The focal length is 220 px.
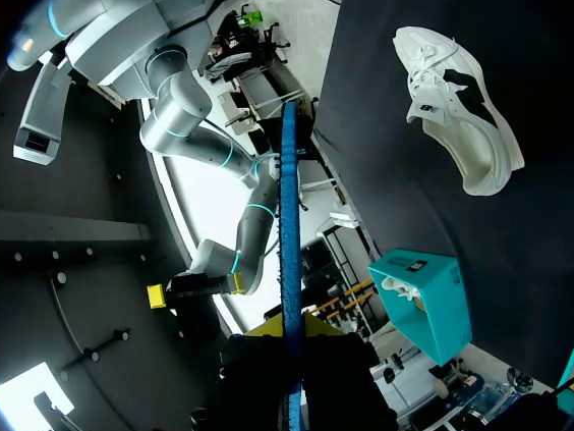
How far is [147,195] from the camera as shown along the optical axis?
2.982 meters

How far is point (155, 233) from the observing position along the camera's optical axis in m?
2.923

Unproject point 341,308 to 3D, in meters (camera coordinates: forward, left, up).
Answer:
(2.634, -0.729, -1.239)

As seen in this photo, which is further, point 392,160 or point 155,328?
point 155,328

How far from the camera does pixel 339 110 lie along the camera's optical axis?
2.191 feet

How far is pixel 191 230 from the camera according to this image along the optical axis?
3.313 meters

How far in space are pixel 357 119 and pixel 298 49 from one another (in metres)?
2.265

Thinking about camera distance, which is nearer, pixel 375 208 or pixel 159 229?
pixel 375 208

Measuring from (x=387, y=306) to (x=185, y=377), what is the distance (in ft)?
9.515

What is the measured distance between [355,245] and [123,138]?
15.328ft

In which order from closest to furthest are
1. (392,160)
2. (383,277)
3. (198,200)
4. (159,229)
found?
(392,160)
(383,277)
(159,229)
(198,200)

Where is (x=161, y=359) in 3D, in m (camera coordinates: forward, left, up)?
(1.928, 1.634, -1.772)

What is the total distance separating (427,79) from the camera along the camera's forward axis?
19.9 centimetres

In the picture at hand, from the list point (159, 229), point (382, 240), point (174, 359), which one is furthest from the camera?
point (159, 229)

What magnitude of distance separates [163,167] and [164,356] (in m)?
2.873

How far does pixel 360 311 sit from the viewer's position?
2625 millimetres

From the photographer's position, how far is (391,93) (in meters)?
0.386

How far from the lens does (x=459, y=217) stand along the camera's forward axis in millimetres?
357

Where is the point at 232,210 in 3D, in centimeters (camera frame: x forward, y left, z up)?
(331.6, 85.7, 8.6)

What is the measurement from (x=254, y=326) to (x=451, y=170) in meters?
3.508

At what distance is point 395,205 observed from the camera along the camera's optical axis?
630 mm

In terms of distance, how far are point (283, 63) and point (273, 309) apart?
3473mm

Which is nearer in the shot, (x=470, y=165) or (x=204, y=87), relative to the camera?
(x=470, y=165)
